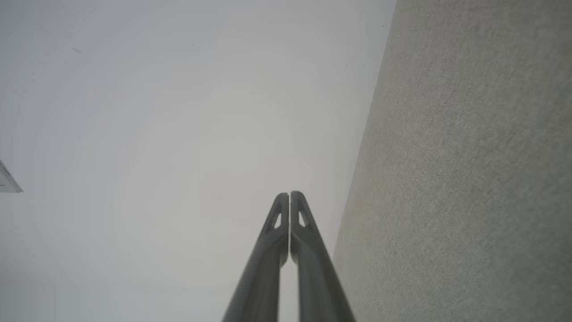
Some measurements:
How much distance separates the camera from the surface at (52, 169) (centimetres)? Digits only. 52.5
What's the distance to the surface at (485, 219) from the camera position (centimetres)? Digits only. 13.9
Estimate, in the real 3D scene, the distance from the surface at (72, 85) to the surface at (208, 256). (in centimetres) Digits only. 55.9
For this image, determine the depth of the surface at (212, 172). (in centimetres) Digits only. 56.4
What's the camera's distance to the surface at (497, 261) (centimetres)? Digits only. 13.0
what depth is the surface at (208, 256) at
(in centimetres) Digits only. 68.0
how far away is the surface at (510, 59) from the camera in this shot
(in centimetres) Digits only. 12.5
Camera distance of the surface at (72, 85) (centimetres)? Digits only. 44.7
